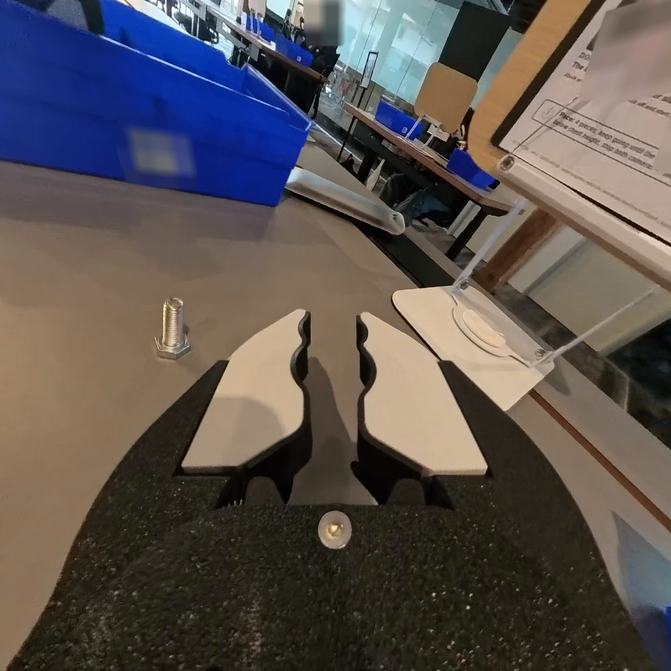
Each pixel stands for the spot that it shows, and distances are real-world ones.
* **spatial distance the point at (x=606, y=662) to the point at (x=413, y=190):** 240 centimetres
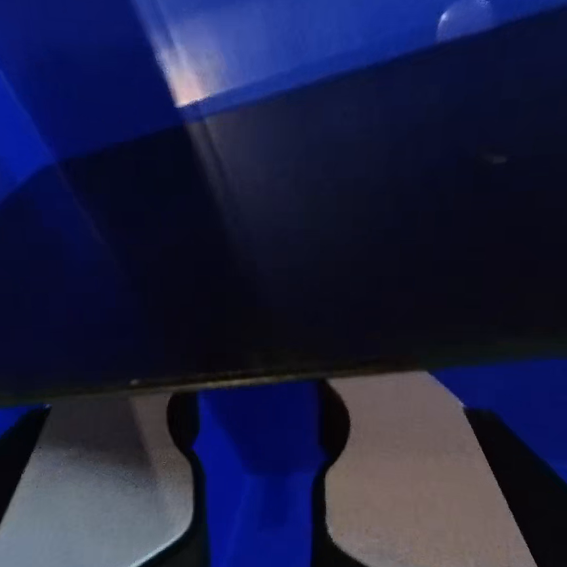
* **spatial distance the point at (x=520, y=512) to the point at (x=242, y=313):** 5 centimetres
